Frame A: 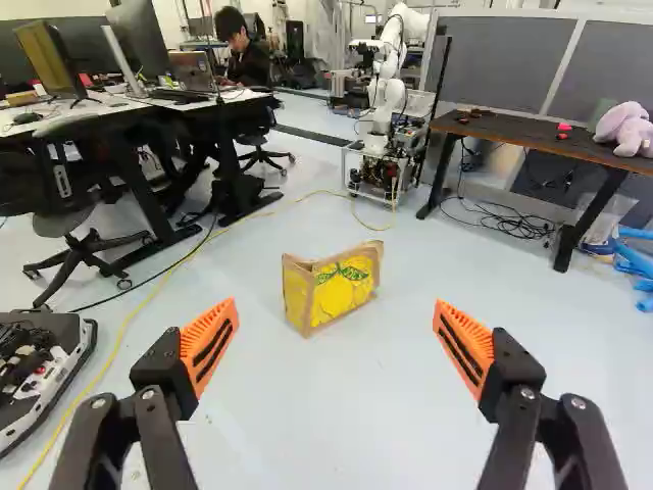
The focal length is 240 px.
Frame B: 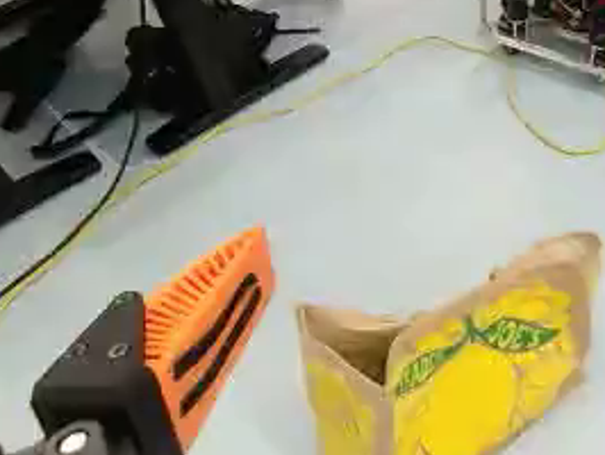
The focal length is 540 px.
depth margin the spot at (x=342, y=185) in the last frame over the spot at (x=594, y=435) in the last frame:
0.5 meters.
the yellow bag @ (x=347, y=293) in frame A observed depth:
1.1 meters.
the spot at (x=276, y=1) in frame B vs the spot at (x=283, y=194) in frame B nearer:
The spot at (x=283, y=194) in frame B.
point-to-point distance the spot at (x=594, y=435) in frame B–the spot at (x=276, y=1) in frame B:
1.8 meters.
